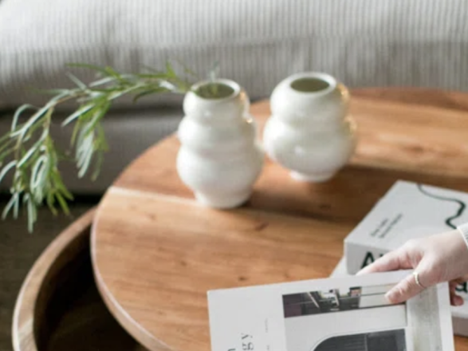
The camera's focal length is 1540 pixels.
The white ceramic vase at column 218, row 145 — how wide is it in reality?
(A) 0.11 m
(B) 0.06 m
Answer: (A) 0.11 m
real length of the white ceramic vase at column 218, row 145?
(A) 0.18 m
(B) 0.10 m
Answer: (A) 0.18 m
